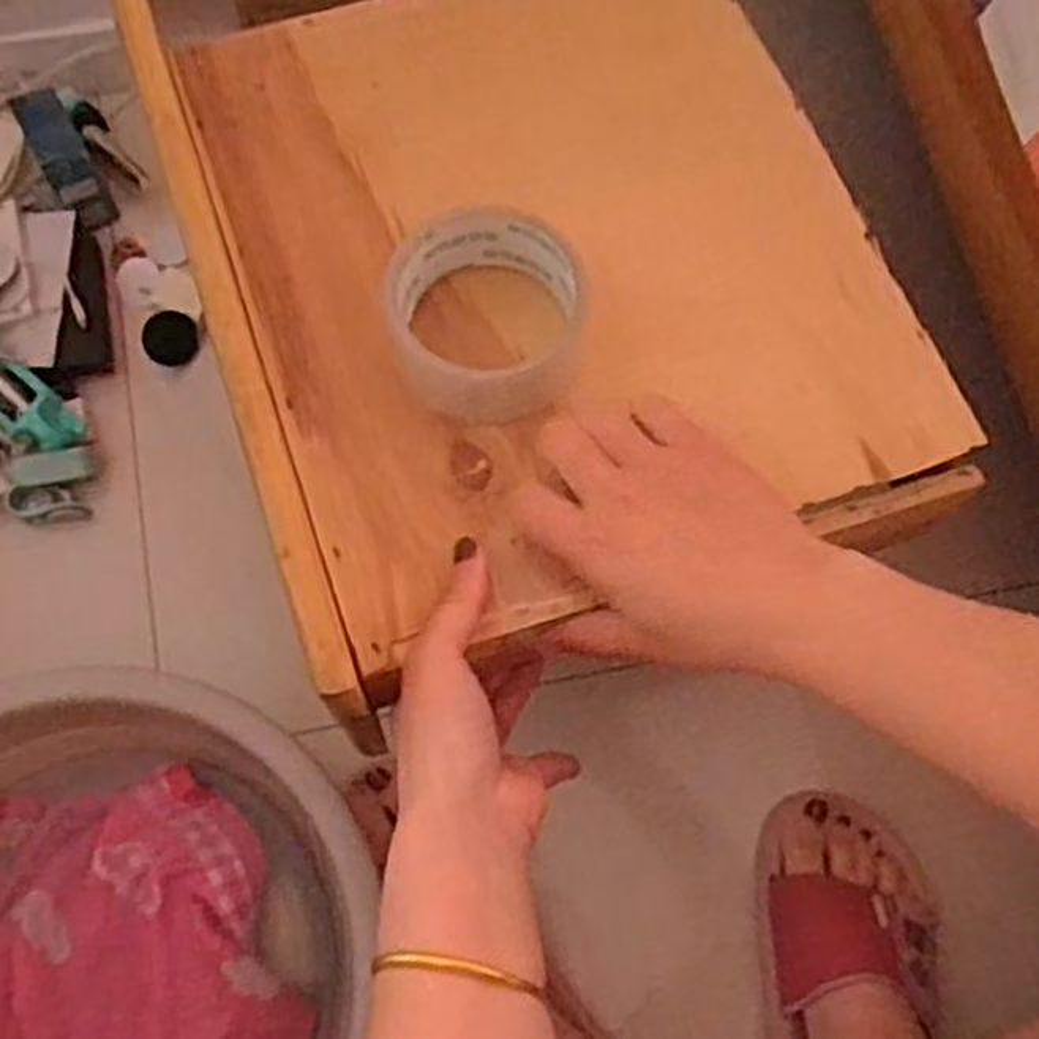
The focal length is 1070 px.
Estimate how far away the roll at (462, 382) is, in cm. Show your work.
Opposite edges: (483, 207), (483, 424)
Real size: about 9.9 cm
Size in the image = 424 - 207 = 217 px
Depth = focal length * real size / size in the image = 1070 * 9.9 / 217 = 48.8 cm
